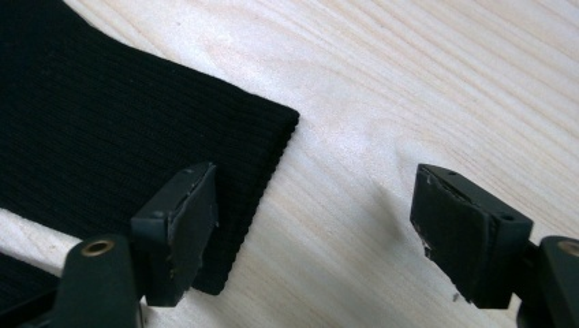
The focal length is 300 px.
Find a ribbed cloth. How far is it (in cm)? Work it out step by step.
Location: (115, 116)
Edge pixels: (71, 233), (151, 56)
Apparent size = √((151 - 71)² + (233 - 56)²) = 194 px
True size ≈ 7.3 cm
Distance from the camera = focal length × true size / apparent size = 300 × 7.3 / 194 = 11.3 cm
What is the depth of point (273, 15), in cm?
13.0
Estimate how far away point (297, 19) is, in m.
0.130
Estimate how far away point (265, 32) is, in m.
0.128
